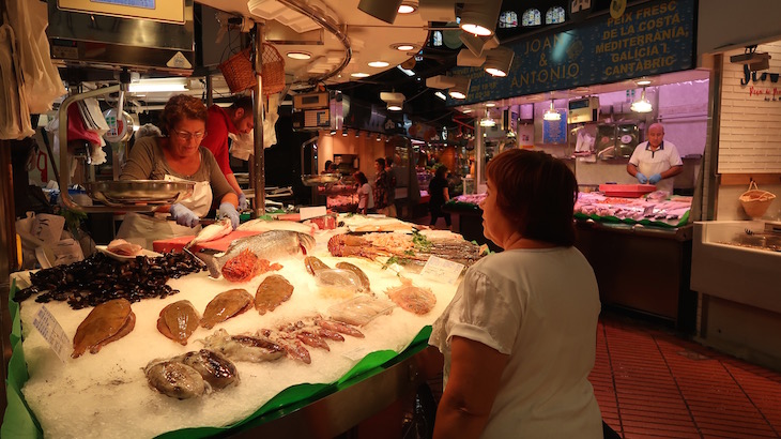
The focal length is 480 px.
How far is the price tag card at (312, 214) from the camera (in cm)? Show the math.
Opposite edges: (299, 214), (326, 210)
Actual span ≈ 26.4 cm
Span in pixels = √((326 - 299)² + (214 - 210)²) = 27 px
Distance = focal length · actual span / span in pixels = 480 · 26.4 / 27 = 469.3 cm
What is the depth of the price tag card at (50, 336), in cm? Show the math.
Opposite edges: (35, 312), (70, 357)
Actual span ≈ 17.4 cm
Span in pixels = √((70 - 35)² + (357 - 312)²) = 57 px
Distance = focal length · actual span / span in pixels = 480 · 17.4 / 57 = 146.5 cm
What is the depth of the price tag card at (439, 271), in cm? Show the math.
Opposite edges: (423, 265), (460, 276)
Actual span ≈ 21.1 cm
Span in pixels = √((460 - 423)² + (276 - 265)²) = 39 px
Distance = focal length · actual span / span in pixels = 480 · 21.1 / 39 = 259.7 cm
